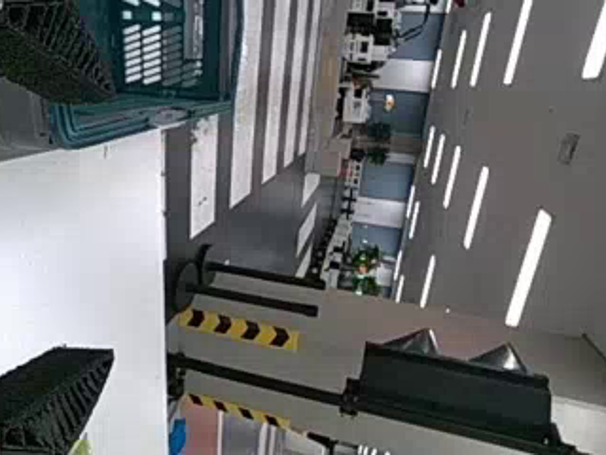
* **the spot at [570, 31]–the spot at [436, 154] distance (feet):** 22
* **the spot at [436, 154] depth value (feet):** 36
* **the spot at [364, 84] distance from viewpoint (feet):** 31
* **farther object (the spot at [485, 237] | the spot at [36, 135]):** spot at [485, 237]
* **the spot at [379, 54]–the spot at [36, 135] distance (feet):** 33
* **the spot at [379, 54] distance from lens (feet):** 30
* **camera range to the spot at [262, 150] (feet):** 13
